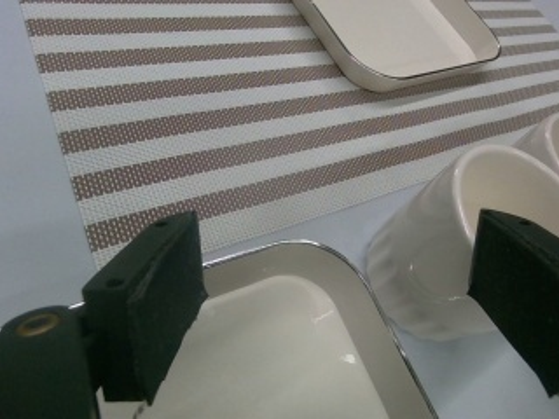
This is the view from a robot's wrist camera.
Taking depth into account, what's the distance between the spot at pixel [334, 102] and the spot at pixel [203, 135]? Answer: Roughly 8.4 centimeters
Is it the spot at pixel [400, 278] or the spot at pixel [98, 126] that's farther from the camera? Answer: The spot at pixel [98, 126]
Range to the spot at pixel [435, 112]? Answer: Roughly 24.8 centimeters
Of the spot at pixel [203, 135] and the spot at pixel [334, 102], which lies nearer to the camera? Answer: The spot at pixel [203, 135]
